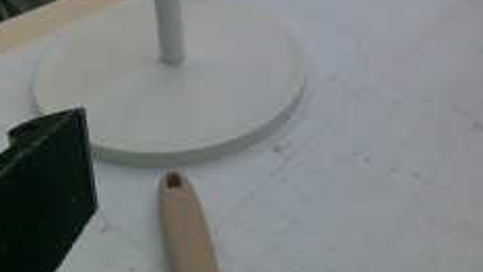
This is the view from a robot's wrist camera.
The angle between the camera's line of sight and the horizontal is 44 deg.
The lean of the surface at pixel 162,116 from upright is 90 deg.
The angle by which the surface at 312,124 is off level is 0 deg.
